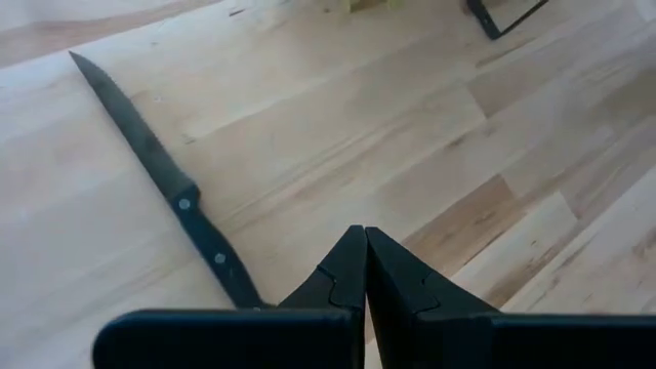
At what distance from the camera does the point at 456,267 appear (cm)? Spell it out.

Twenty-six centimetres.

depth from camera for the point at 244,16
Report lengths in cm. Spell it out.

Twenty-four centimetres.

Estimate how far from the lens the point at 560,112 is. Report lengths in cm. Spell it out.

Thirty-two centimetres.

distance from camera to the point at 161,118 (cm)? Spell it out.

Twenty-one centimetres.

